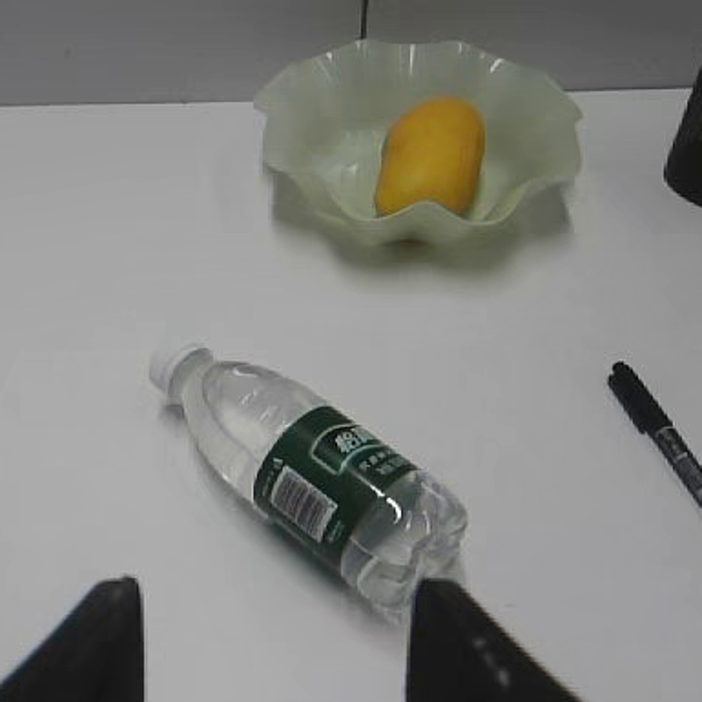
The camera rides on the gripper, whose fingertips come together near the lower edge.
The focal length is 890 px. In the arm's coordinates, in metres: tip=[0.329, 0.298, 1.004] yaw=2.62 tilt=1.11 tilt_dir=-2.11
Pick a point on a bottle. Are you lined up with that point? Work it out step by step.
Bottle: pixel (309, 471)
Where the gripper would land if lowered vertically: below the picture
Error right in the picture ≈ 0.026 m
Error up in the picture ≈ 0.184 m
Picture right, in the arm's axes = (cos(yaw), sin(yaw)) = (cos(2.62), sin(2.62)) = (-0.867, 0.498)
Picture up, in the arm's axes = (-sin(yaw), cos(yaw)) = (-0.498, -0.867)
Move = error right × picture right + error up × picture up = 0.026 × (-0.867, 0.498) + 0.184 × (-0.498, -0.867) = (-0.114, -0.147) m
New position = tip + move = (0.329, 0.298) + (-0.114, -0.147) = (0.215, 0.151) m
Distance to move = √((-0.114)² + (-0.147)²) = 0.186 m
Lined up (within 0.02 m)? 0.186 ≥ 0.02, so no
